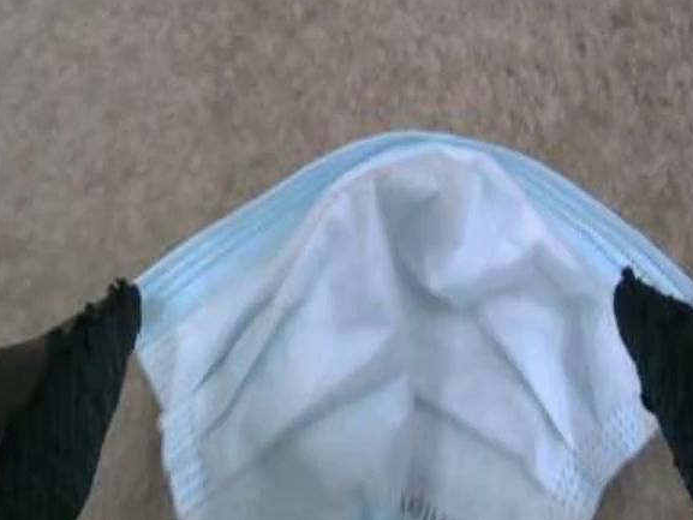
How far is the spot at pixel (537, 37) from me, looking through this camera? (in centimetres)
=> 18.4 cm from the camera.
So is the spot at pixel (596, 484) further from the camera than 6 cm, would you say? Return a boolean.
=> true
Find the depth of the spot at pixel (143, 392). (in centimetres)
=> Somewhere near 14.6 cm.
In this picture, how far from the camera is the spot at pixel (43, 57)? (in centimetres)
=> I'd estimate 18.7 cm.
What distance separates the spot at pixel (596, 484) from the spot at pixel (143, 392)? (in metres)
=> Estimated: 0.108 m.
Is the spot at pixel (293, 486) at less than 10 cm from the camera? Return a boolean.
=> false
